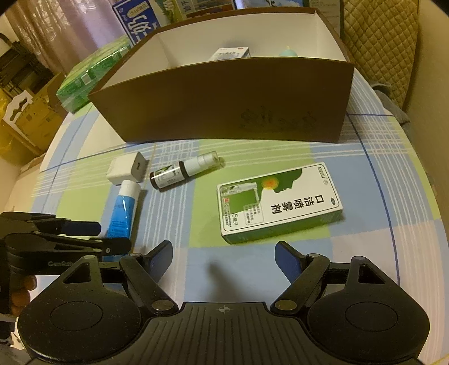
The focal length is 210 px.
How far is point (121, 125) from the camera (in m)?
0.290
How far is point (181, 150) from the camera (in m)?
0.294
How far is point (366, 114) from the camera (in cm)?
24.6
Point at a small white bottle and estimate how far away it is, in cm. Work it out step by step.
Pixel: (172, 174)
Edges: (151, 182), (217, 156)
Span in pixels = √((217 - 151)² + (182 - 156)²) = 71 px
Physical span ≈ 8.8 cm
Depth = focal length × physical span / span in pixels = 210 × 8.8 / 71 = 26.0 cm
